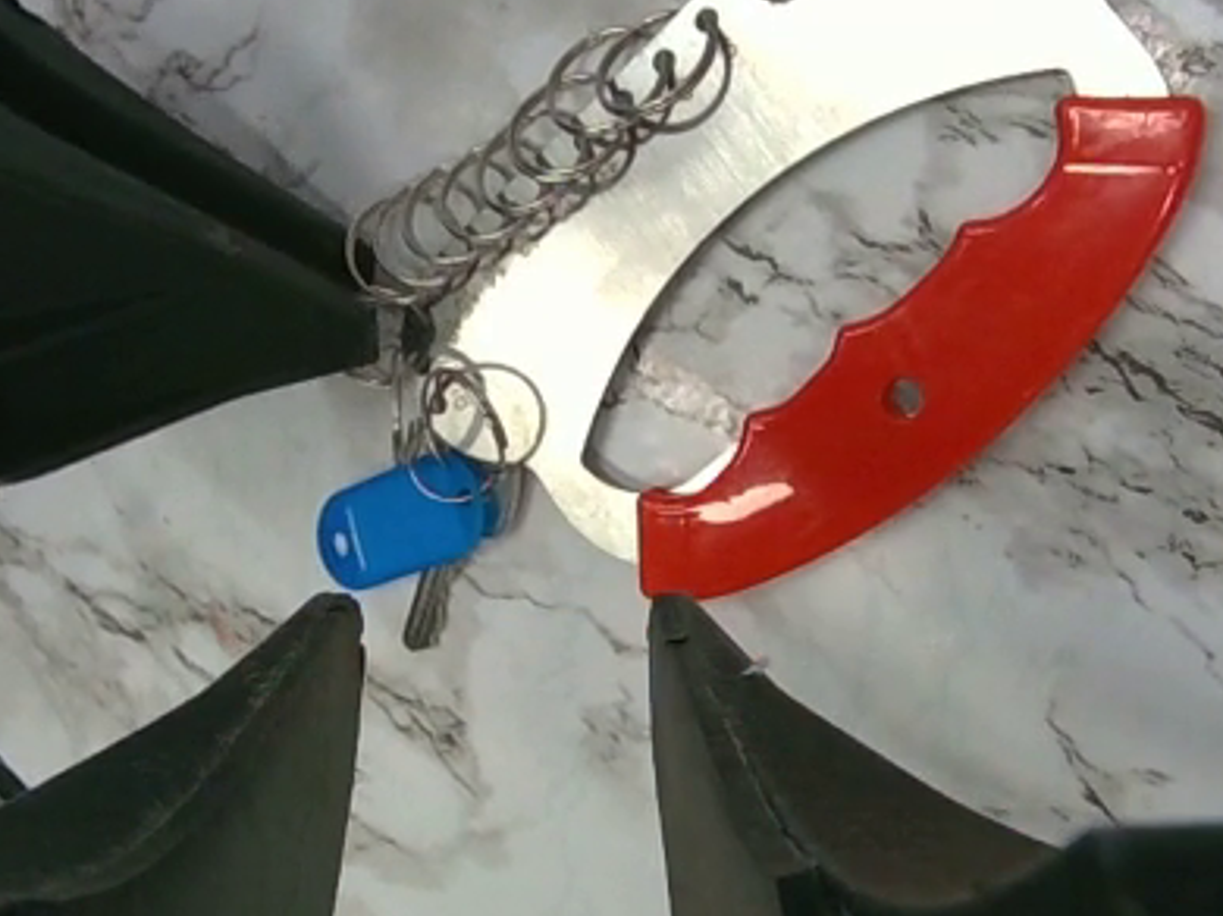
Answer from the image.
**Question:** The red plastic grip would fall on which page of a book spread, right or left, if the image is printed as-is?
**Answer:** right

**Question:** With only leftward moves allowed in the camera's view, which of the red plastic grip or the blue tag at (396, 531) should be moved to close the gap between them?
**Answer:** the red plastic grip

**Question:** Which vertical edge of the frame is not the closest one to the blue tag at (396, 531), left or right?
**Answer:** right

